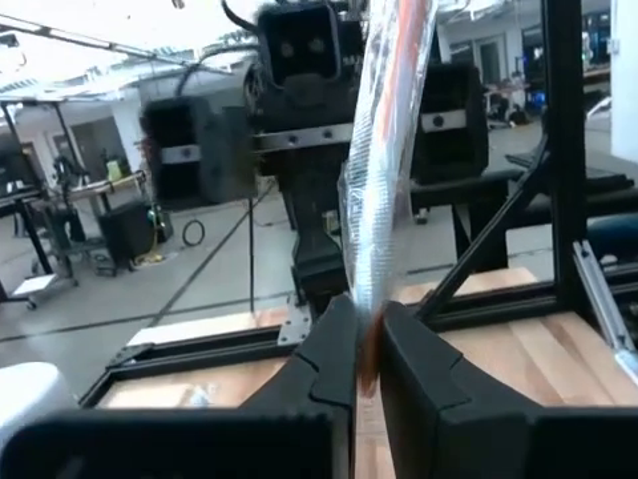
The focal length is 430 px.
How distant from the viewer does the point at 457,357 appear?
7.4 cm

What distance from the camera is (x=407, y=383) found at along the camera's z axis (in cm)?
7.1

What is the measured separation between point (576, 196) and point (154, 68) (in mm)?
5275

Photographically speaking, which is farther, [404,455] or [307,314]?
[307,314]

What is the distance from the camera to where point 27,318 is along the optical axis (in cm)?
349.2

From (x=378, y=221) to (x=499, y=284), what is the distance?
2.236 ft

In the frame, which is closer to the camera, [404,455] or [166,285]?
[404,455]

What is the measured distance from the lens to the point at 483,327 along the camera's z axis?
622mm

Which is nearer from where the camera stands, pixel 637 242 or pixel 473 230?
pixel 473 230

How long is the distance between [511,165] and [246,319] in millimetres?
658

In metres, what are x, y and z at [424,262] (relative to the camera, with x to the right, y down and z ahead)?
(0.692, 0.152, 2.807)

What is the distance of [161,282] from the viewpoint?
369.5cm

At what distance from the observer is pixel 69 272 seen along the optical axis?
4134mm

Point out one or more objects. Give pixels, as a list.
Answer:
- wrapped toothbrush (382, 160)

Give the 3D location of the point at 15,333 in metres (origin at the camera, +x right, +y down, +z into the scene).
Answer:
(-2.307, 0.712, 3.268)

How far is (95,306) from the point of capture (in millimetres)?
3462

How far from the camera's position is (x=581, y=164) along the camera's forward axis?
0.549 meters

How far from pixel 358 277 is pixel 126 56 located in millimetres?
5580
